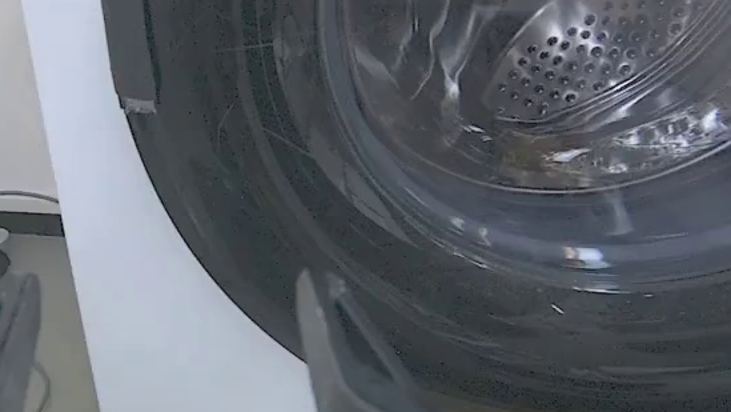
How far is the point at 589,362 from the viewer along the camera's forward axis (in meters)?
0.395

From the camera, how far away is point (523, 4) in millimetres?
371

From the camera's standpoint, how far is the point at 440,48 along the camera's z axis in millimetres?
376

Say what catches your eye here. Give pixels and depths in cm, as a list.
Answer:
- white front-loading washing machine (161,378): 43.7 cm

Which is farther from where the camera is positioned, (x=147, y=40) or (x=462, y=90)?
(x=462, y=90)

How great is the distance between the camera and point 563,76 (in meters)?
0.391

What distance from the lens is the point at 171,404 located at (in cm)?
45.0

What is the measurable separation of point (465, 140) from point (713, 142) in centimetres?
12.6

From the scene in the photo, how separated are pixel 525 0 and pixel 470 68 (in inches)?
1.63

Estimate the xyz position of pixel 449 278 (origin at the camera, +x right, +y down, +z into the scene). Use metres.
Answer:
(0.045, 0.041, 0.390)

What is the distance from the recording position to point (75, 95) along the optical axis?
0.332m

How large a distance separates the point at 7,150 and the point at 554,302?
85.3 centimetres

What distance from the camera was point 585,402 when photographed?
40.2 centimetres

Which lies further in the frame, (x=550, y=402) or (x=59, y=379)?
(x=59, y=379)

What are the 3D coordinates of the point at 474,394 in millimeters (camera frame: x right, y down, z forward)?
(61, 110, 399)

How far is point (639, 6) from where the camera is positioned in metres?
0.375

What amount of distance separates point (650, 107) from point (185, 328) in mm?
295
